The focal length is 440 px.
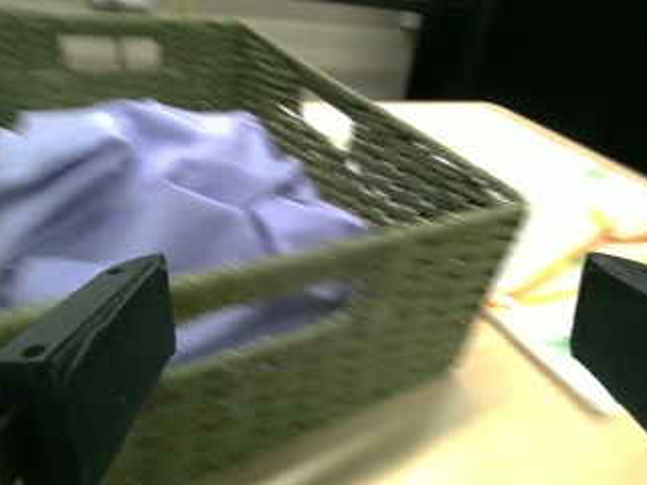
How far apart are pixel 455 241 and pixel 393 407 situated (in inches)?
4.40

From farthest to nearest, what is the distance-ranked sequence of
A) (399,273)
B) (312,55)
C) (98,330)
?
(312,55) → (399,273) → (98,330)

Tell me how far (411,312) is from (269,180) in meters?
0.101

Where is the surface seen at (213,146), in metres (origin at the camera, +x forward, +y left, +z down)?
(0.219, 0.055, -0.048)

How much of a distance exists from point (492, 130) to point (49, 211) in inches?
25.02

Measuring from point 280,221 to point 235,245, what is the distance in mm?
30

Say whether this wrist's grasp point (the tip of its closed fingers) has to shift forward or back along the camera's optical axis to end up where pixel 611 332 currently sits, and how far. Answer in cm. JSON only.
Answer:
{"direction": "back", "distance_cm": 3.1}

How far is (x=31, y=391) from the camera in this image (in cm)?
5.7

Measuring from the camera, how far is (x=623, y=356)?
0.079 m

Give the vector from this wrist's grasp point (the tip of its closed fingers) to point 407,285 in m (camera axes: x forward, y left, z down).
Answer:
(0.075, -0.025, 0.011)

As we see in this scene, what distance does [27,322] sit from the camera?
4.01 inches

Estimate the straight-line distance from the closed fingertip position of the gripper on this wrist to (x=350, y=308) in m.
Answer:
0.074

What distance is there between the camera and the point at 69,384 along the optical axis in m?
0.059

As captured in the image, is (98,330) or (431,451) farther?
(431,451)

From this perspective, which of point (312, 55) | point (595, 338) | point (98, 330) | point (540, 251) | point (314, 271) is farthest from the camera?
point (312, 55)

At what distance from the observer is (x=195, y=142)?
0.238m

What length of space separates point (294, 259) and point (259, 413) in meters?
0.086

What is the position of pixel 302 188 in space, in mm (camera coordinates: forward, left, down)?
(281, 14, -34)

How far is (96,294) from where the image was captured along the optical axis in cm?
7.5

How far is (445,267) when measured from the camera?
19.5 centimetres

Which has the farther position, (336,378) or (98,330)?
(336,378)

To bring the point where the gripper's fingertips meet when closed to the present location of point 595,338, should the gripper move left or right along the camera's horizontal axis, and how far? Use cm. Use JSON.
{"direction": "right", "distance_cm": 4.4}

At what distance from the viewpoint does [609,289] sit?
82 millimetres

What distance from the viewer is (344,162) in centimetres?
32.3

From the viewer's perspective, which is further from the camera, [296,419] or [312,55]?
[312,55]

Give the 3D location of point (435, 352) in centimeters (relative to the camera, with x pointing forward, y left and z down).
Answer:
(24.3, -6.2, 6.1)

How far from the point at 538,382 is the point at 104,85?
17.46 inches
